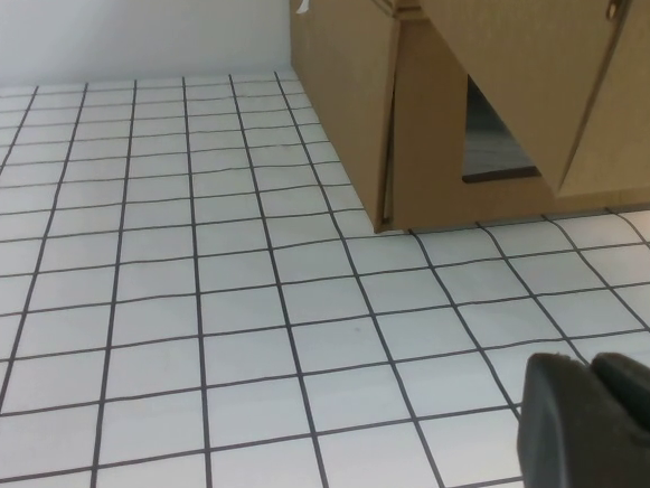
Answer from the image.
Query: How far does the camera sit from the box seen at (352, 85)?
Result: Roughly 482 millimeters
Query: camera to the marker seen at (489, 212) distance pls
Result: No marker in this image
